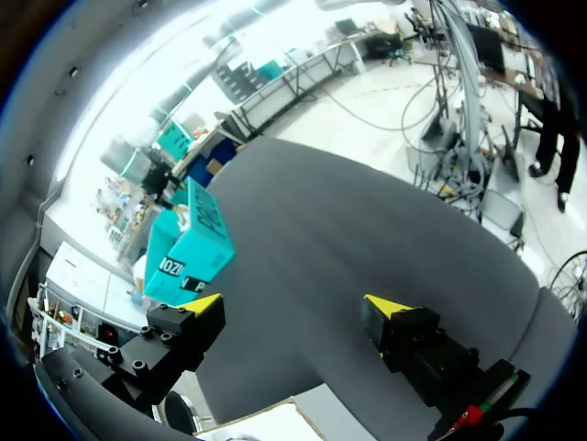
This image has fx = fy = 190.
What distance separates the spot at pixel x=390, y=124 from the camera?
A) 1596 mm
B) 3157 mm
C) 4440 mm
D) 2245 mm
A)
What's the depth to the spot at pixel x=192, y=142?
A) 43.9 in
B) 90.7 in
B)
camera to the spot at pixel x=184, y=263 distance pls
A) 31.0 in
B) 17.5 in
B)
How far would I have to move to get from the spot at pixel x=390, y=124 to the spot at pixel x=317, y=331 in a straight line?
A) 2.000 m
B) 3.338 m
A)
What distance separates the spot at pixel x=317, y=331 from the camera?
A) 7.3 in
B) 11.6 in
B)
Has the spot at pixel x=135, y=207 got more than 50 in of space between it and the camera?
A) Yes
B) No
A)
